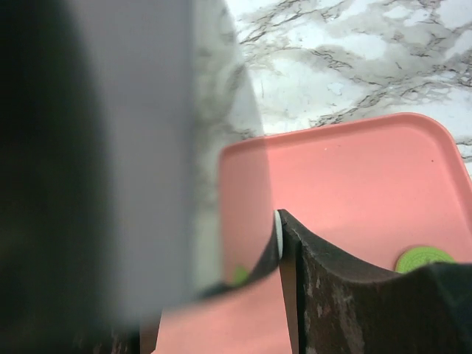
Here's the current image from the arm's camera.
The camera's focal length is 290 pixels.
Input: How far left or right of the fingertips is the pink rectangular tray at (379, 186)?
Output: 12.1 cm right
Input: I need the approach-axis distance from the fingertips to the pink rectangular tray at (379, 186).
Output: 6.4 cm
